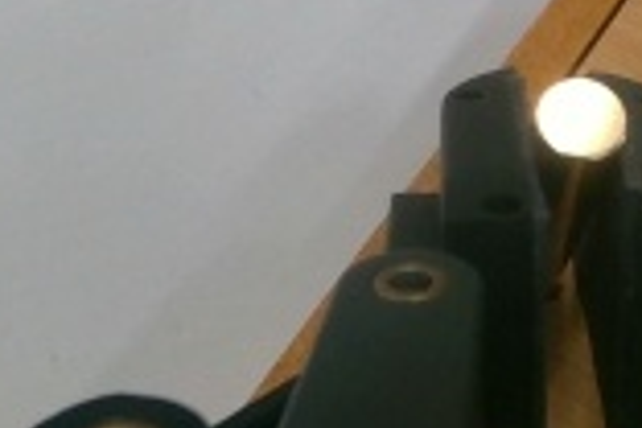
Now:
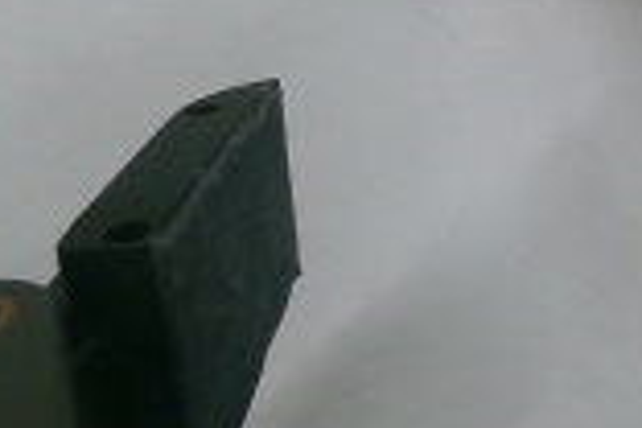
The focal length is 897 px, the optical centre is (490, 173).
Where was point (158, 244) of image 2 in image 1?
on the gripper
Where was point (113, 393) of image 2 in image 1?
on the gripper
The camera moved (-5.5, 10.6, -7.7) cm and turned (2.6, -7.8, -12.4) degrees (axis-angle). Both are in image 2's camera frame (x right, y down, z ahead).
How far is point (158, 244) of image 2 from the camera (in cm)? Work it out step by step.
In image 1: it moves with the camera, so can't triangulate
Estimated depth: about 7.0 cm
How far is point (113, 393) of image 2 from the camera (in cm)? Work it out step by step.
In image 1: it moves with the camera, so can't triangulate
Estimated depth: about 7.3 cm
